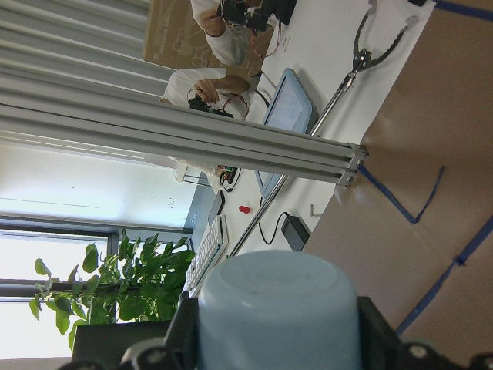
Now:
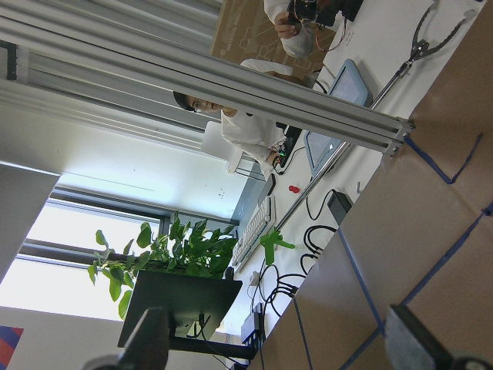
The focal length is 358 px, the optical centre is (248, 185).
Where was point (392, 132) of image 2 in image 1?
[344, 161]
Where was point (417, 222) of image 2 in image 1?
[381, 264]
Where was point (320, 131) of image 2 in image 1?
[264, 168]
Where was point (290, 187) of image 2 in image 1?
[241, 207]
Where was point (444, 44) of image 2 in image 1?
[388, 54]
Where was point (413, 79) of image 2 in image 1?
[358, 91]
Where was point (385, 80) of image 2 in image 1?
[329, 92]
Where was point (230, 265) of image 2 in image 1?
[185, 289]
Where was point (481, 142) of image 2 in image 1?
[446, 176]
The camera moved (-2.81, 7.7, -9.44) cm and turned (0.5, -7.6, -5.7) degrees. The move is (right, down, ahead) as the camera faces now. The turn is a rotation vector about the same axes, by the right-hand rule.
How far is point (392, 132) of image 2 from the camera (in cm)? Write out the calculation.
In image 1: (344, 161)
Lens distortion: small
Without the rotation = (344, 161) rotated by (-0.5, 7.6, 5.7) degrees = (399, 176)
Parallax in y = 176 - 132 = 44 px
Pixels from centre = 176 - 185 = -9 px
Depth = (focal length × move down - pixels from centre × move ahead) / parallax = (358 × 7.7 - (-9) × (-9.44)) / 44 = (2756.6 - 84.96) / 44 = 2671.64 / 44 = 60.7 cm
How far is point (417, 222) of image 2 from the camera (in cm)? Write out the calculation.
In image 1: (381, 264)
Lens distortion: small
Without the rotation = (381, 264) rotated by (-0.5, 7.6, 5.7) degrees = (429, 288)
Parallax in y = 288 - 222 = 66 px
Pixels from centre = 288 - 185 = 103 px
Depth = (focal length × move down - pixels from centre × move ahead) / parallax = (358 × 7.7 - 103 × (-9.44)) / 66 = (2756.6 - (-972.32)) / 66 = 3728.92 / 66 = 56.5 cm
